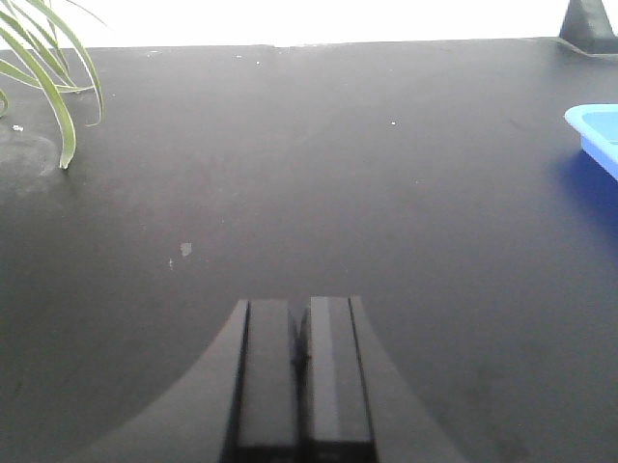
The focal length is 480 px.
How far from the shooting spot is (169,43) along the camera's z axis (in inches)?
29.43

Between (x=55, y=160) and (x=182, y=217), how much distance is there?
6.57 inches

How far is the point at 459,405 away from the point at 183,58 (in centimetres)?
61.6

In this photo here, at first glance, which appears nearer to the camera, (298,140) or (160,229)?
(160,229)

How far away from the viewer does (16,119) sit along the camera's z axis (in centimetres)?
53.8

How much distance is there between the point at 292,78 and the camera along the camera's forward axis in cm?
63.4

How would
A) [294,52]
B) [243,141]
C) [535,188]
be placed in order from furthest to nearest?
[294,52] → [243,141] → [535,188]

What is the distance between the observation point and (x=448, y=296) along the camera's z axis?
0.305 meters

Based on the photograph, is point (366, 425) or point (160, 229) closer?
point (366, 425)

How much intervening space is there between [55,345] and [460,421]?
0.223 metres

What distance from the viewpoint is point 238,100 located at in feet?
1.896

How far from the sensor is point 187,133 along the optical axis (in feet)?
1.658

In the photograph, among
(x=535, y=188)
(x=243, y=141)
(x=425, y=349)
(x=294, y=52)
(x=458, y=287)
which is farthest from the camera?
(x=294, y=52)

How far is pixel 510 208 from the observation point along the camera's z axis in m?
0.383

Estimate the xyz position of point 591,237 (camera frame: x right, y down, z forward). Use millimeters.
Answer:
(215, 20, 352)

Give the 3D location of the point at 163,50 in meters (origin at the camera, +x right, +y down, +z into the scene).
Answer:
(-0.206, -0.245, 0.731)

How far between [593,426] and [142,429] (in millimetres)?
242

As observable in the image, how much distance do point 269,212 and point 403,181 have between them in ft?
0.406

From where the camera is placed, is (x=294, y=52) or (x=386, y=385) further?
(x=294, y=52)

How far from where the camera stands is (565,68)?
648mm

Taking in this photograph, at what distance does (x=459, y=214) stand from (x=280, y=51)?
17.77 inches

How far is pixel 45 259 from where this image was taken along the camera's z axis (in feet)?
1.108

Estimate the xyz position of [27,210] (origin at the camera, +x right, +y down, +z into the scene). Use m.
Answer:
(-0.218, 0.000, 0.387)
